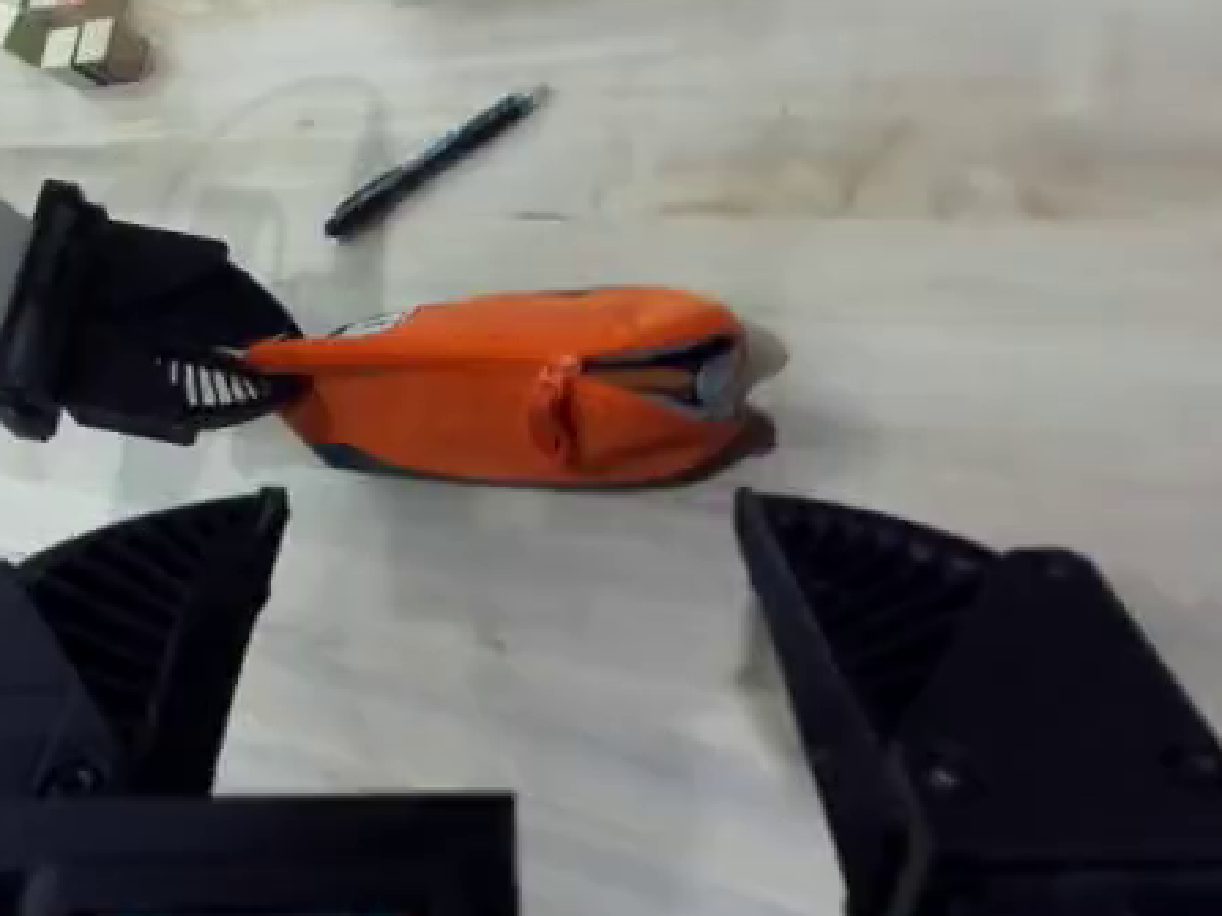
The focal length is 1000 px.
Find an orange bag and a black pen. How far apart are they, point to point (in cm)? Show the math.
Orange bag: at (559, 389), depth ≈ 37.2 cm
Black pen: at (384, 195), depth ≈ 53.8 cm
Offset across the image ≈ 13.8 cm
Depth offset = 53.8 - 37.2 = 16.6 cm
Distance = sqrt(offset across the image^2 + depth offset^2) = sqrt(13.8^2 + 16.6^2) = 21.6 cm
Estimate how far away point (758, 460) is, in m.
0.423
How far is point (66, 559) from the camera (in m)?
0.150
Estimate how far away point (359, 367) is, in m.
0.419
